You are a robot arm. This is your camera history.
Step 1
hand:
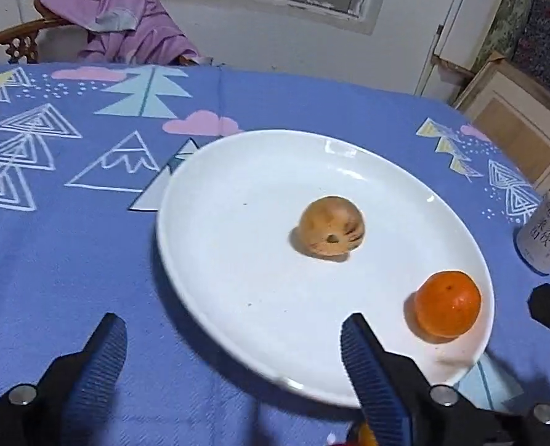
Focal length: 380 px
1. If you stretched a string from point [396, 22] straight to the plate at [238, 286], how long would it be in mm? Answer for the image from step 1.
1374mm.
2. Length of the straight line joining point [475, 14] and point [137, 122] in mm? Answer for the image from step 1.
1467mm.
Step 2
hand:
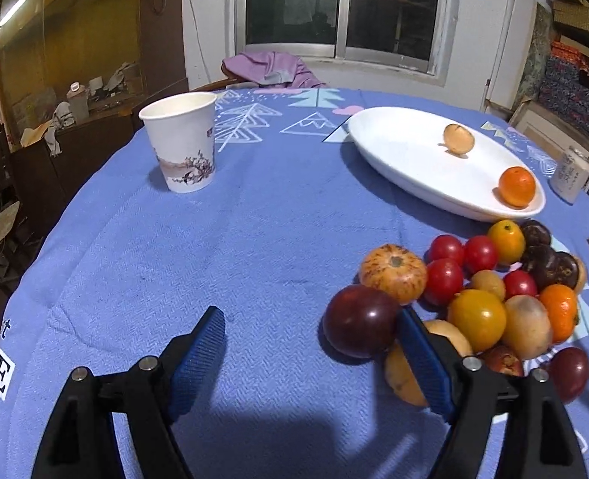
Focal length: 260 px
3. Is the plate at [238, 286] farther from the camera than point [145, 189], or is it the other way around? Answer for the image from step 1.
Point [145, 189].
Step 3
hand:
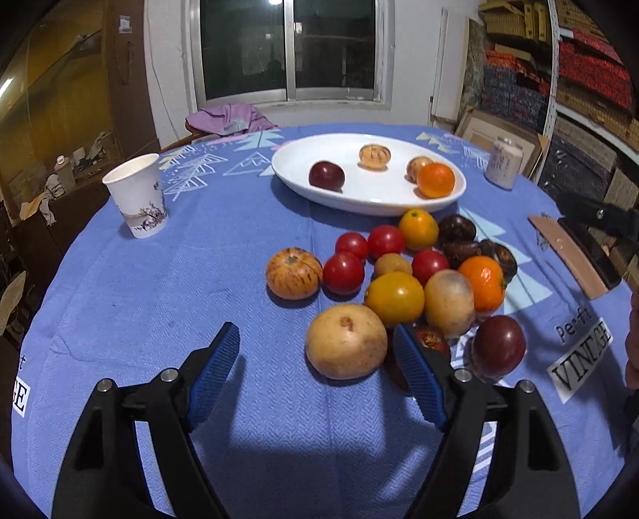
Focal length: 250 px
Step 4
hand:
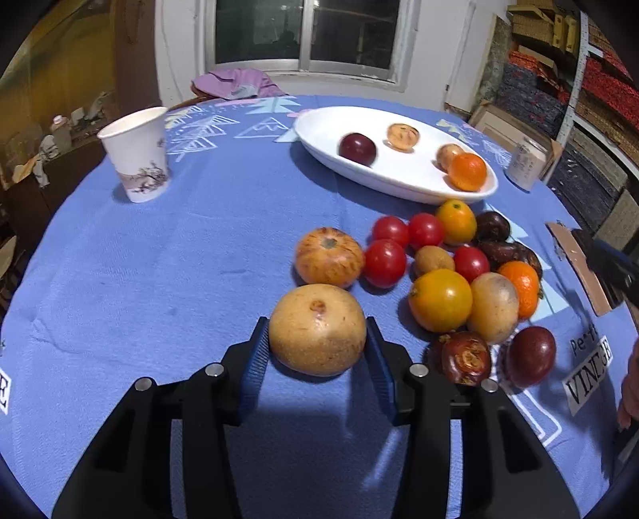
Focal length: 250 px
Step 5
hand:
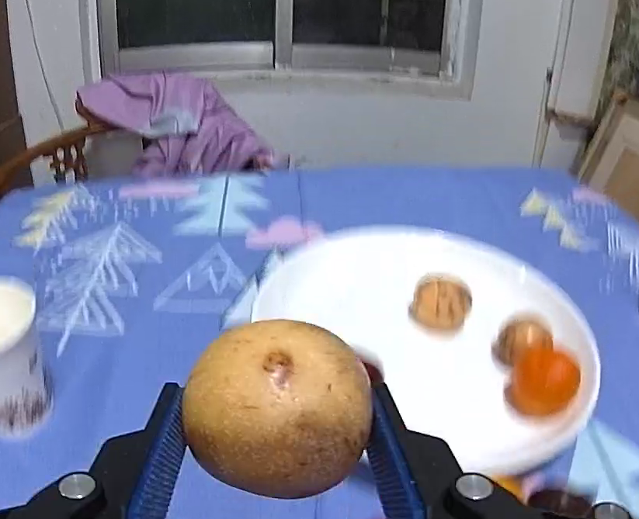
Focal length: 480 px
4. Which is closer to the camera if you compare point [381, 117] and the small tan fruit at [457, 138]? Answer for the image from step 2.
The small tan fruit at [457, 138].
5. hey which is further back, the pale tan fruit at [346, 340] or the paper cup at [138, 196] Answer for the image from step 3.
The paper cup.
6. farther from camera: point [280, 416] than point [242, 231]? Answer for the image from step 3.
No.
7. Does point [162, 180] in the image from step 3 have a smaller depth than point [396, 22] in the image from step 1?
Yes.
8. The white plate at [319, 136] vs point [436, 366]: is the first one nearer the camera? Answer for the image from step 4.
No.
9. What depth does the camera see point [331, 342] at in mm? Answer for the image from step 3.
115mm.
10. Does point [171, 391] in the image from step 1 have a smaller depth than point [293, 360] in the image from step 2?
No.
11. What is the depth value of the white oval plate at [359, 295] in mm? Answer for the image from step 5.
391mm.
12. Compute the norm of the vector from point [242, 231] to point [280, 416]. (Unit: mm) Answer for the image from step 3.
176mm.
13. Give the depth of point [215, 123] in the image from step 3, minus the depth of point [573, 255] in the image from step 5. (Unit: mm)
406mm.
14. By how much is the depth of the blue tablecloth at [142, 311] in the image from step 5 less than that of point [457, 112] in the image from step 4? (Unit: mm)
789mm.
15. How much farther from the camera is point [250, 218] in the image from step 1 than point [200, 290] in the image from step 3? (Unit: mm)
108mm.
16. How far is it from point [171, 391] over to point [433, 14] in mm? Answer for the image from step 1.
1532mm.
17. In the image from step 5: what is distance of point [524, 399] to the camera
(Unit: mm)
279mm.
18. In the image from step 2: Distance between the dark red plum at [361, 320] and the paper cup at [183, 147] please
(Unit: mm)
191mm.
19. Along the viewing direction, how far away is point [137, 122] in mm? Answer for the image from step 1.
358mm.
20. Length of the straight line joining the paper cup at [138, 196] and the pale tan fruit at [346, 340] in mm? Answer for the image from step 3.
244mm.
